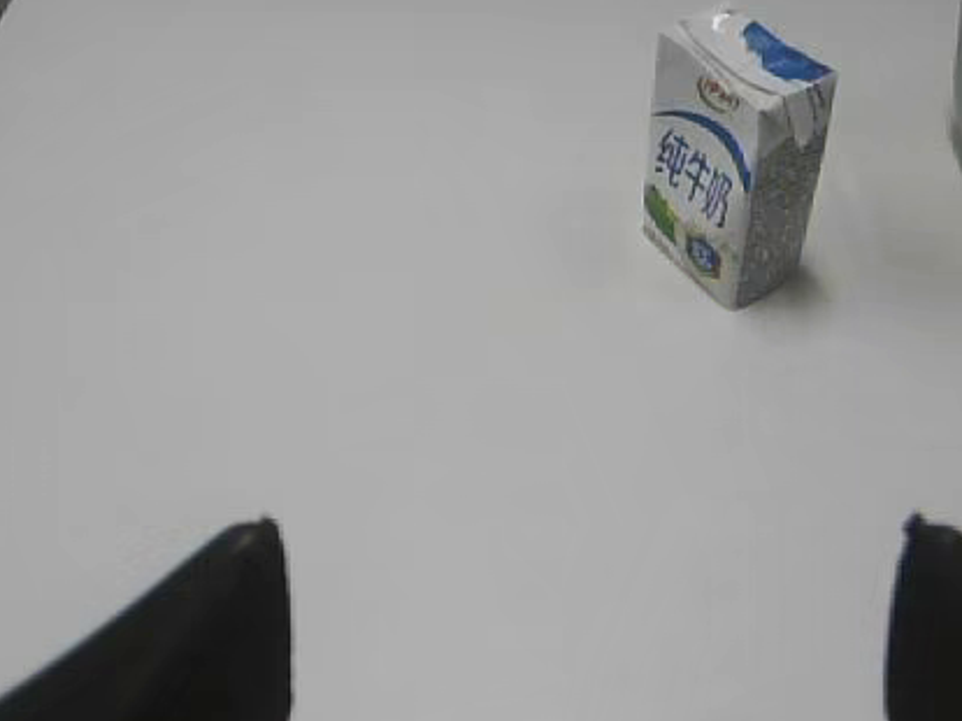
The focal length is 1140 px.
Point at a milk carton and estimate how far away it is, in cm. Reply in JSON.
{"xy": [740, 117], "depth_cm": 43.2}
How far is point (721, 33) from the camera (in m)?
0.45
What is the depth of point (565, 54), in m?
0.64
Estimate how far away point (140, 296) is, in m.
0.50
